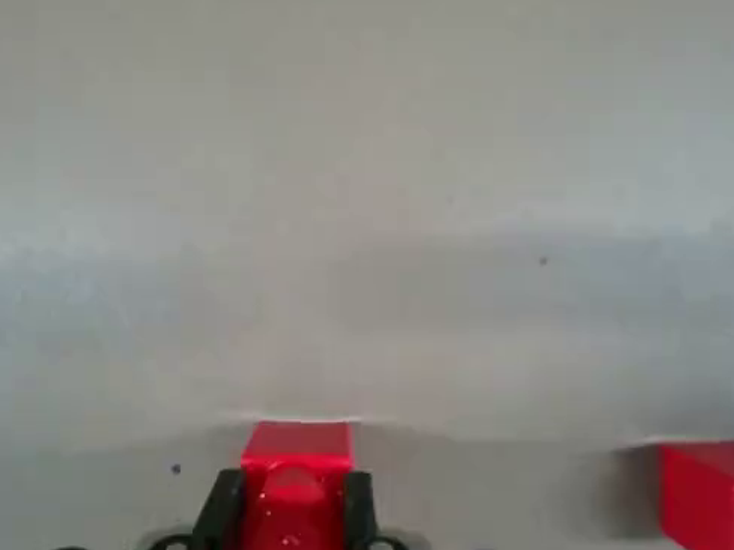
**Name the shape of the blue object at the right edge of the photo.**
It's red, and block-shaped.

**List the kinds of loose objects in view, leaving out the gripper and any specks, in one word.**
Blocks

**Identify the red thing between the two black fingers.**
It is a red block.

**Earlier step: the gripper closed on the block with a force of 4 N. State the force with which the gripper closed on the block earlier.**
The gripper closed on the block with a force of 4 N.

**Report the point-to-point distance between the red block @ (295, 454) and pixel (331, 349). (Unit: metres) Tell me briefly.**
Around 0.043 metres.

